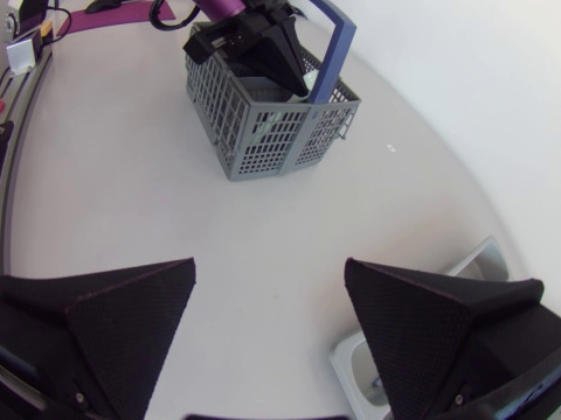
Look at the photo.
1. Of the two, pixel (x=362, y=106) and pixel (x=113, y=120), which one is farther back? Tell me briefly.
Comparing how far pixel (x=362, y=106) and pixel (x=113, y=120) are from the camera, the farther is pixel (x=362, y=106).
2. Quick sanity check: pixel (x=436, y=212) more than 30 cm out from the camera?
yep
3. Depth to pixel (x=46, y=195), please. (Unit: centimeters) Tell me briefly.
The z-distance from the camera to pixel (x=46, y=195) is 21.7 cm.
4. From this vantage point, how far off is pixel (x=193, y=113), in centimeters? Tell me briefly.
Pixel (x=193, y=113) sits 35.8 cm from the camera.
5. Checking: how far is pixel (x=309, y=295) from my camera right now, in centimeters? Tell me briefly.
Pixel (x=309, y=295) has a depth from the camera of 26.5 cm.
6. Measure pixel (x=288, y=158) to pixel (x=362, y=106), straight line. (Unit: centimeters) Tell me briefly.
Pixel (x=288, y=158) and pixel (x=362, y=106) sit about 33.4 cm from each other.
